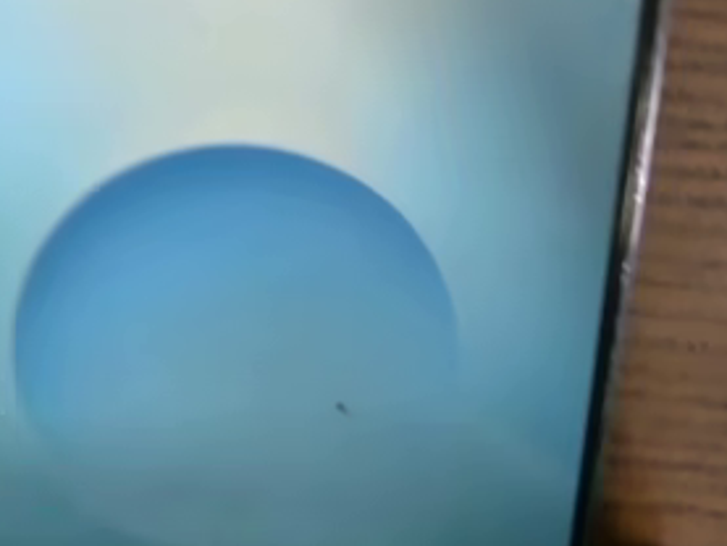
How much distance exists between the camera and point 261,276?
0.081 meters

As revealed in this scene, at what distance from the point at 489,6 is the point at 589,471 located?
52 mm

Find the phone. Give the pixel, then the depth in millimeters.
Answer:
(229, 355), 83 millimeters

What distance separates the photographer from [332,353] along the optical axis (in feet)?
0.277

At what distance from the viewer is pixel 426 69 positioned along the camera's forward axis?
7.8 cm

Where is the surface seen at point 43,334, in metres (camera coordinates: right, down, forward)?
(-0.031, 0.006, 0.080)

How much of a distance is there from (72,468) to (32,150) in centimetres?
3.3

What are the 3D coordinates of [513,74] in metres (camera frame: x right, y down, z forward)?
(0.013, -0.018, 0.080)

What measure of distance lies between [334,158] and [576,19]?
0.025m

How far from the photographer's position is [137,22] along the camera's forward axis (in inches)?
2.86

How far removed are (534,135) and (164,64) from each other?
34mm

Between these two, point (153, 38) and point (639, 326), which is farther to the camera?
point (639, 326)

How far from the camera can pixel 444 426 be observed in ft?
0.293

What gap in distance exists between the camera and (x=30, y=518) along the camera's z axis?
86mm

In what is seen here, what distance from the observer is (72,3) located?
0.072 m

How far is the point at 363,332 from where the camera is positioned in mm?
84
